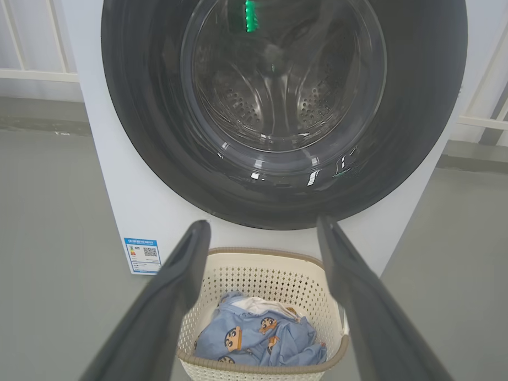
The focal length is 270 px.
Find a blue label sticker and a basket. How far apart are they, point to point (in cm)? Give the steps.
Blue label sticker: at (142, 249), depth ≈ 53.5 cm
Basket: at (280, 277), depth ≈ 55.6 cm
Gap across the image ≈ 27.6 cm
Depth gap = 55.6 - 53.5 = 2.1 cm
Total distance = √(gap across the image² + depth gap²) = √(27.6² + 2.1²) = 27.7 cm
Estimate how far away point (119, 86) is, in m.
0.352
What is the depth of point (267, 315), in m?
0.470
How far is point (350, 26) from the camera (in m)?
0.357
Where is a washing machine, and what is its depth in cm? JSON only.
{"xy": [277, 93], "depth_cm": 43.4}
